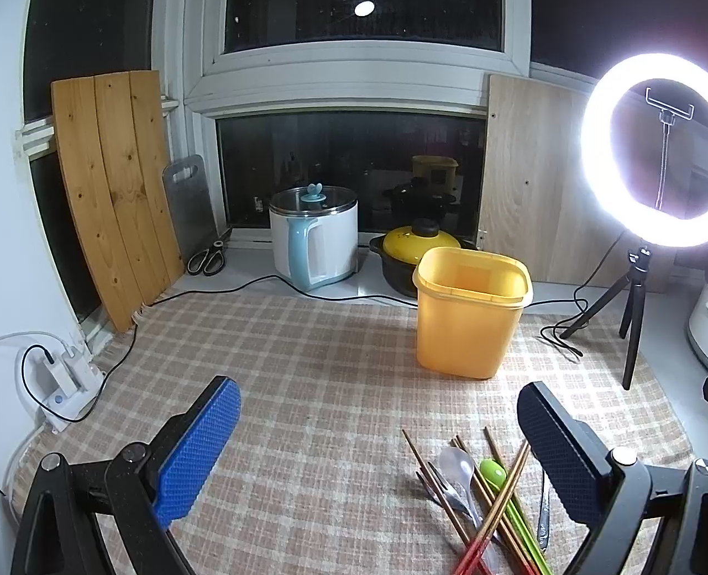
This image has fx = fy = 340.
Operator: depth of the spot at column 307, row 168
Robot: Approx. 74.0 centimeters.
Operator: Tell me the distance from the viewpoint to the spot at column 209, row 439.
Robot: Approx. 8.6 centimeters.
Operator: For this image, determine the depth of the spot at column 310, row 212.
Robot: Approx. 56.2 centimeters.
